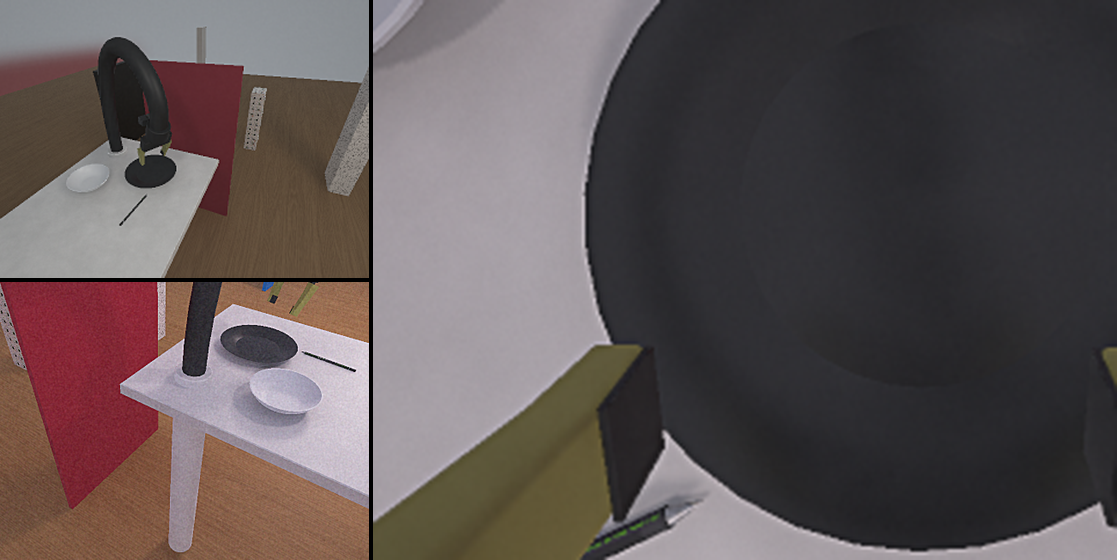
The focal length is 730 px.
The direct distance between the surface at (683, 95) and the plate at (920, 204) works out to eighty-four millimetres.
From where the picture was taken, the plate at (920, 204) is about two hundred twenty-eight millimetres away.
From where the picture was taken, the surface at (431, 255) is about two hundred seventy-five millimetres away.
